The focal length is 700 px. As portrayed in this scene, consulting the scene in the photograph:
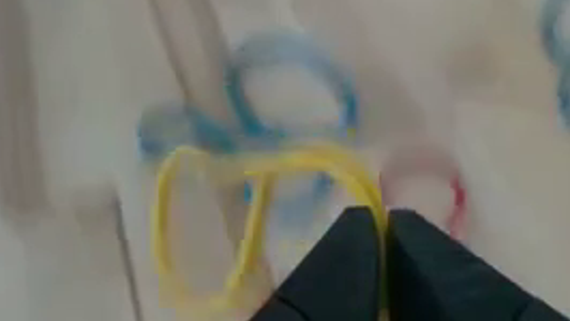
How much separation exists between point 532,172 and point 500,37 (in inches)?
2.55

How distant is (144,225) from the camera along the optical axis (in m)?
0.246

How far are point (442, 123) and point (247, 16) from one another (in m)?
0.099

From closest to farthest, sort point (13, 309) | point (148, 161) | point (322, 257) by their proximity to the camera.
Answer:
point (322, 257) → point (13, 309) → point (148, 161)

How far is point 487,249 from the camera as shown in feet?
0.738

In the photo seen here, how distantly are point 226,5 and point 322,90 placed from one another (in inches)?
2.64

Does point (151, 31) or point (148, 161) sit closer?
point (148, 161)

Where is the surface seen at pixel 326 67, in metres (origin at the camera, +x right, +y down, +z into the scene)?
(0.017, -0.038, 0.276)

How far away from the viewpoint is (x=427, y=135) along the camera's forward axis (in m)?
0.252

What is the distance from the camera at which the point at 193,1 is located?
1.007 feet

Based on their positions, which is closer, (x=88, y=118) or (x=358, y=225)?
(x=358, y=225)

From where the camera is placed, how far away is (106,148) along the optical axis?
0.267 metres

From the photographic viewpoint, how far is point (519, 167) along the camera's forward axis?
0.239m

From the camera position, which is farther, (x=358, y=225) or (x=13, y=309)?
(x=13, y=309)

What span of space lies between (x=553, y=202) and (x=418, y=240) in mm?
157

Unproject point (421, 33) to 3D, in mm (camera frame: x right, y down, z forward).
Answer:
(56, -52, 280)

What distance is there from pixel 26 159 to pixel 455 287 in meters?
0.225

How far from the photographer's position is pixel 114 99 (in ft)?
0.921

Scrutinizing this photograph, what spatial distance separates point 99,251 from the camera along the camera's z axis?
24.3 cm

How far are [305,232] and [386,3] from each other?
0.369ft

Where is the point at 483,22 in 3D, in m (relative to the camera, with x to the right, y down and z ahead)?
(0.082, -0.057, 0.279)

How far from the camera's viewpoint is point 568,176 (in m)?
0.235

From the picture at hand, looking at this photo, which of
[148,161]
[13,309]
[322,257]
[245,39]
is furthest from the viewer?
[245,39]
